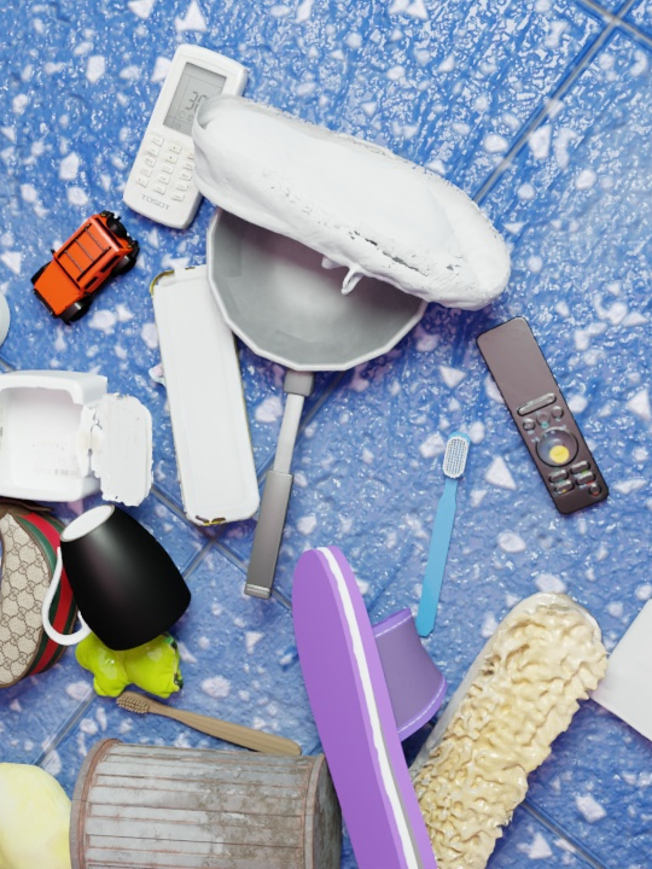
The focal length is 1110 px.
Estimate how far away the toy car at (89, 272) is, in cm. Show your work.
Edge pixels: (43, 303), (123, 225)
Real size across the line of sight: about 9.2 cm
Size in the image = sqrt((123 - 43)^2 + (303 - 225)^2) = 112 px
Distance = focal length * real size / size in the image = 1110 * 9.2 / 112 = 91.2 cm
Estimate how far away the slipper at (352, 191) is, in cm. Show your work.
Edge pixels: (192, 132), (505, 289)
Real size across the line of sight: about 24.7 cm
Size in the image = sqrt((505 - 192)^2 + (289 - 132)^2) = 350 px
Distance = focal length * real size / size in the image = 1110 * 24.7 / 350 = 78.3 cm
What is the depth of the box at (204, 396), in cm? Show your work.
Edge pixels: (181, 267), (227, 523)
Real size across the line of sight: about 20.9 cm
Size in the image = sqrt((227 - 181)^2 + (523 - 267)^2) = 260 px
Distance = focal length * real size / size in the image = 1110 * 20.9 / 260 = 89.2 cm
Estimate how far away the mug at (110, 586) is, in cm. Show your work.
Edge pixels: (61, 532), (173, 625)
Real size across the line of sight: about 11.9 cm
Size in the image = sqrt((173 - 61)^2 + (625 - 532)^2) = 146 px
Distance = focal length * real size / size in the image = 1110 * 11.9 / 146 = 90.5 cm
